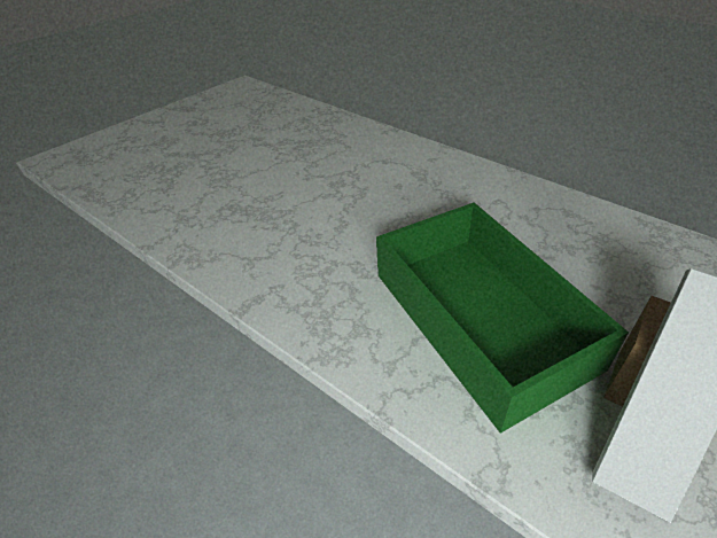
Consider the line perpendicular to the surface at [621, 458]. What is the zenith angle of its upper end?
approximately 47°

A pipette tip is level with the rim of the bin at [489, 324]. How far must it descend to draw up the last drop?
approximately 6.2 centimetres

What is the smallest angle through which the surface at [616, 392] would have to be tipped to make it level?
approximately 90°

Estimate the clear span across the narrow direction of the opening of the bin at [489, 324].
approximately 13.9 centimetres

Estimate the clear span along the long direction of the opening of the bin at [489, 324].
approximately 25.4 centimetres

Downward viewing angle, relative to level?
approximately 42°

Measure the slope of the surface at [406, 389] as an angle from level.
approximately 0°

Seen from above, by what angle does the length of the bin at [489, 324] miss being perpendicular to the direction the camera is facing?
approximately 64°

